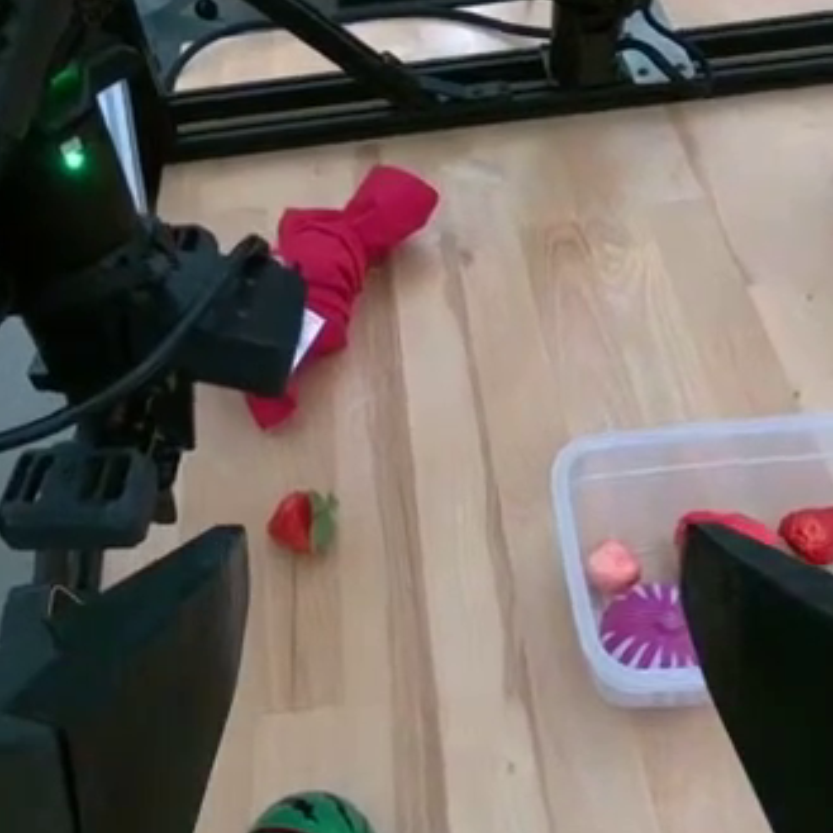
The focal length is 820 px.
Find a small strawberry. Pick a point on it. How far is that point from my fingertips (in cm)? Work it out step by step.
Where the fingertips would meet: pixel (461, 556), depth ~ 10.9 cm
Small strawberry: pixel (305, 515), depth ~ 45.1 cm
Ahead = object depth - fingertip depth = 45.1 - 10.9 = 34.2 cm
Right of the fingertips ~ -5.3 cm
Down from the fingertips ~ 3.6 cm
Distance = sqrt(ahead**2 + right**2 + down**2) = sqrt(34.2**2 + (-5.3)**2 + 3.6**2) = 34.8 cm
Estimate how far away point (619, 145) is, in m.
0.648
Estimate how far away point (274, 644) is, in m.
0.435
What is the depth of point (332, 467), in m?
0.497
